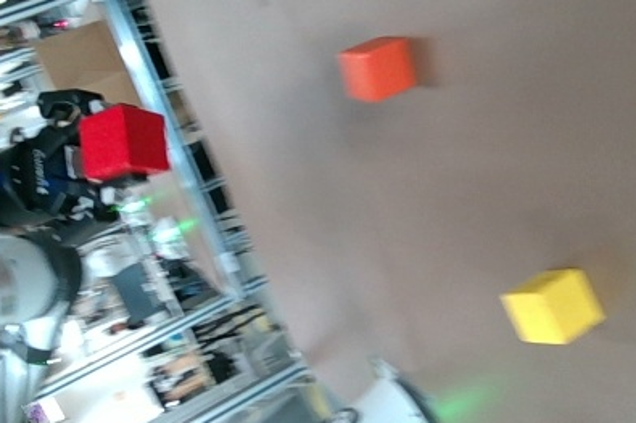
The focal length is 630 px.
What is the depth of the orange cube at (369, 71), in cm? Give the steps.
True size ≈ 7.4 cm
Endpoints: (344, 78), (416, 60)
Size in the image = √((416 − 344)² + (78 − 60)²) = 74 px
Depth = focal length × true size ÷ size in the image = 630 × 7.4 ÷ 74 = 63.0 cm
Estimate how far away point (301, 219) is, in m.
1.16
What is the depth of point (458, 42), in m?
0.54
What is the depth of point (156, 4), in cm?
139.9
